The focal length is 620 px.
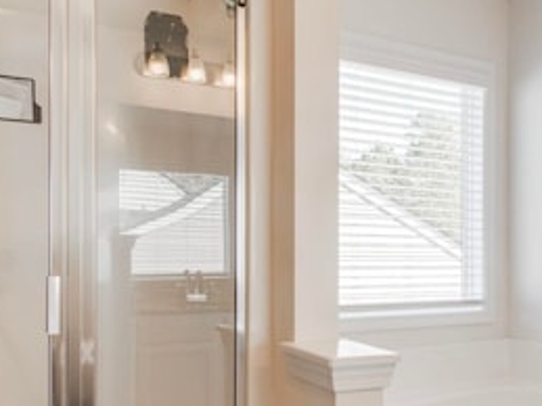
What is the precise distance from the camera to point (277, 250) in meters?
1.68

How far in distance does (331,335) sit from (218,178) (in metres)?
0.56

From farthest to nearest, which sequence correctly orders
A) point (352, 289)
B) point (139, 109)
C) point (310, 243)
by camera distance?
point (352, 289) > point (139, 109) > point (310, 243)

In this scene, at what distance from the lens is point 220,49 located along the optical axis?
1.85 metres

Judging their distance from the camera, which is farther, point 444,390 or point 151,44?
point 444,390

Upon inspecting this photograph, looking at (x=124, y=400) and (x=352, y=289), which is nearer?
(x=124, y=400)

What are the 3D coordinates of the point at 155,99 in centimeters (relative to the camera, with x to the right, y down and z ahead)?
(-33, -30, 197)

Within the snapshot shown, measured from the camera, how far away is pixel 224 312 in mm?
1758

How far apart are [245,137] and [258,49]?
243 mm

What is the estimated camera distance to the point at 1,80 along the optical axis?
212cm

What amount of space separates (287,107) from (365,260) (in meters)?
1.24

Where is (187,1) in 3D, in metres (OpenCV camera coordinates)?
(-0.22, -0.57, 1.91)

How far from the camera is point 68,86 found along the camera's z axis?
175 centimetres

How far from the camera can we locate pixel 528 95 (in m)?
2.97

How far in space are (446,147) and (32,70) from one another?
183 cm

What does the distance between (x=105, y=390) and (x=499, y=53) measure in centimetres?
246

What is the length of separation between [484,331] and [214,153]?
5.94ft

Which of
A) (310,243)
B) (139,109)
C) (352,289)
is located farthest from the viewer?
(352,289)

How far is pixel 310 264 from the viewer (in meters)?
1.60

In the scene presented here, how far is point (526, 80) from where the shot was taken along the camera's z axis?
2985 millimetres

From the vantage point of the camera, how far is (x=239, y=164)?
1760 millimetres

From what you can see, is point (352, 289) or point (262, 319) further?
point (352, 289)

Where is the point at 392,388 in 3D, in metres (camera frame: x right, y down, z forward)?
(0.55, 0.83, 2.66)
